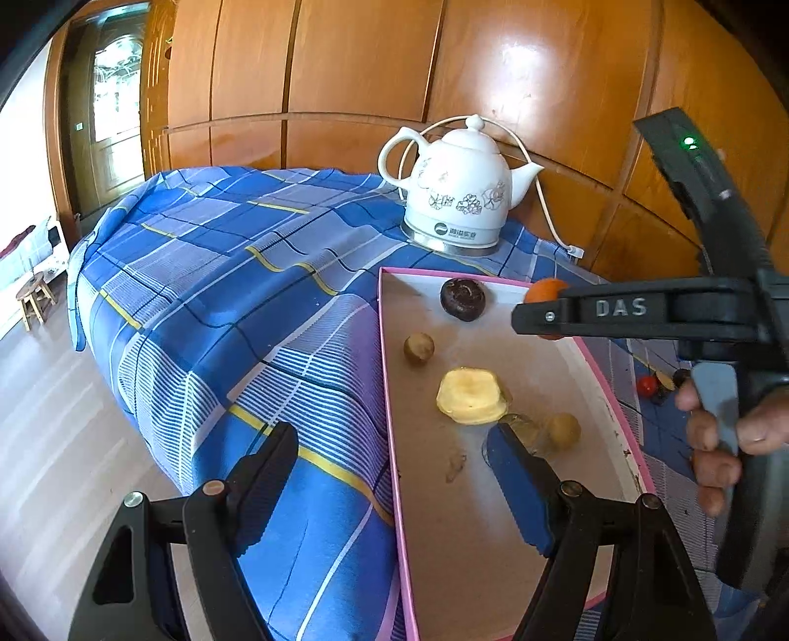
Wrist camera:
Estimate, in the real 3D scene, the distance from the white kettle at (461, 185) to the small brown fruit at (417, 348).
0.240 m
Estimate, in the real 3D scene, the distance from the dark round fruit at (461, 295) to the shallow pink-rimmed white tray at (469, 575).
0.233 m
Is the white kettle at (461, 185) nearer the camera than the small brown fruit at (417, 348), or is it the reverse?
the small brown fruit
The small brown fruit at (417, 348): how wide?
0.024 m
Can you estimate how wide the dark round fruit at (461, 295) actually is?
0.045 m
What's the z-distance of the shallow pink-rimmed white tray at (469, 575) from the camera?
0.129 m
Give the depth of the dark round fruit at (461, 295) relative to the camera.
0.280 m
